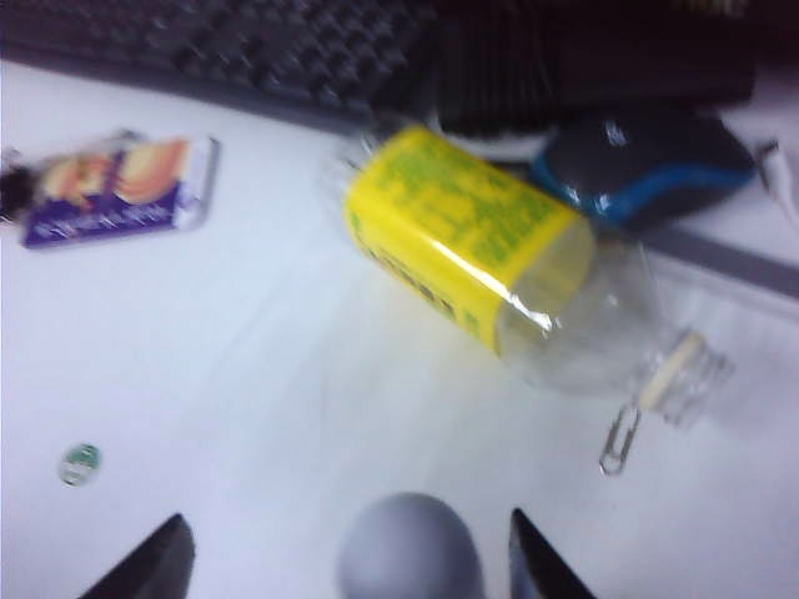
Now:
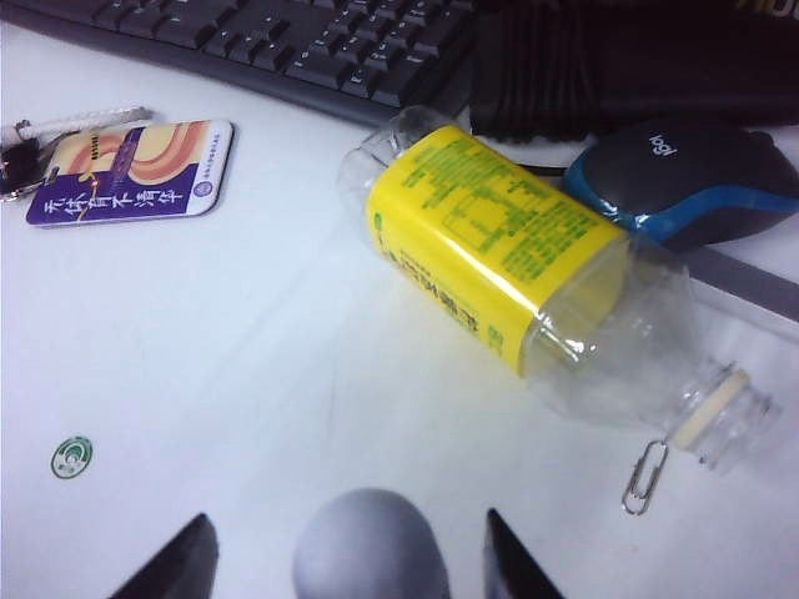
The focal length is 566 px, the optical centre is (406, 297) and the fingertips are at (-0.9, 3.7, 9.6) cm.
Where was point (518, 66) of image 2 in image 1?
[481, 68]
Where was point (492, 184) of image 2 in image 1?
[459, 180]
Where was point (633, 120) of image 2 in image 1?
[591, 112]
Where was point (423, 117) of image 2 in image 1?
[393, 123]
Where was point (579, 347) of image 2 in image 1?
[548, 324]
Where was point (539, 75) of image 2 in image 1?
[501, 75]
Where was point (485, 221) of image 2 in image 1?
[454, 214]
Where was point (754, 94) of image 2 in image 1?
[703, 80]
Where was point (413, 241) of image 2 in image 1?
[390, 237]
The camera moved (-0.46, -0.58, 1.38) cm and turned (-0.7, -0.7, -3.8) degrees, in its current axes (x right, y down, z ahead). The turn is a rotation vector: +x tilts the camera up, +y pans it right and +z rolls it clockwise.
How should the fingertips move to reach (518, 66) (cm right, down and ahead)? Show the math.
Match in image 1: (481, 68)
Lens distortion: small
With the camera's turn undone = (481, 68) rotated by (0.7, 0.7, 3.8) degrees = (504, 65)
Parallax in x = 504 − 518 = -14 px
Pixels from centre = 504 − 406 = 98 px
Depth = (focal length × move right − pixels from centre × move ahead) ÷ parallax = (566 × (-0.46) − 98 × 1.38) ÷ (-14) = (-260.36 − 135.24) ÷ (-14) = -395.6 ÷ (-14) = 28.3 cm
Right of the camera = (x − centre x) × depth ÷ focal length = (518 − 406) × 28.3 ÷ 566 = 5.6 cm
Down from the camera = (y − centre y) × depth ÷ focal length = (66 − 297) × 28.3 ÷ 566 = -11.6 cm
From the fingertips = (right, down, depth) − fingertips = (5.6, -11.6, 28.3) − (-0.9, 3.7, 9.6) = (6.5, -15.3, 18.7) cm
Would the fingertips close on that exact spot? no
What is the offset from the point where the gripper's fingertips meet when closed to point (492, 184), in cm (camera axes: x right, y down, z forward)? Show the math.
Match in image 1: (459, 180)
Lens distortion: small
With the camera's turn undone = (459, 180) rotated by (0.7, 0.7, 3.8) degrees = (474, 177)
Parallax in x = 474 − 492 = -18 px
Pixels from centre = 474 − 406 = 68 px
Depth = (focal length × move right − pixels from centre × move ahead) ÷ parallax = (566 × (-0.46) − 68 × 1.38) ÷ (-18) = (-260.36 − 93.84) ÷ (-18) = -354.2 ÷ (-18) = 19.7 cm
Right of the camera = (x − centre x) × depth ÷ focal length = (492 − 406) × 19.7 ÷ 566 = 3.0 cm
Down from the camera = (y − centre y) × depth ÷ focal length = (184 − 297) × 19.7 ÷ 566 = -3.9 cm
From the fingertips = (right, down, depth) − fingertips = (3.0, -3.9, 19.7) − (-0.9, 3.7, 9.6) = (3.9, -7.6, 10.1) cm
Would the fingertips close on that exact spot? no
